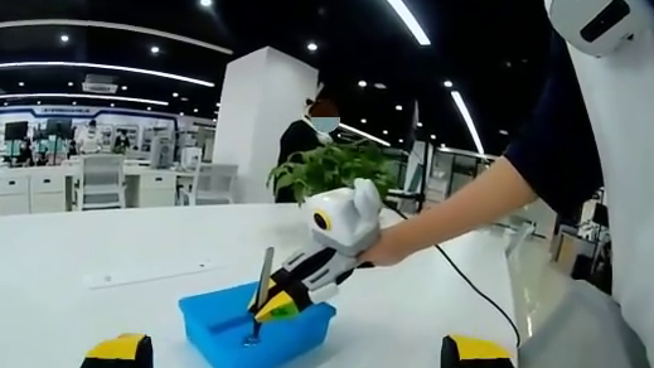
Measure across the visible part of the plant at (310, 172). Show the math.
Physical span ≈ 40.8 cm
Edge pixels: (268, 175), (389, 169)
Span in the image = √((389 - 268)² + (175 - 169)²) = 121 px
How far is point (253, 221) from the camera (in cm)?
97.8
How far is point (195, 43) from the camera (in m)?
3.141
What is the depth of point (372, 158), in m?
0.803
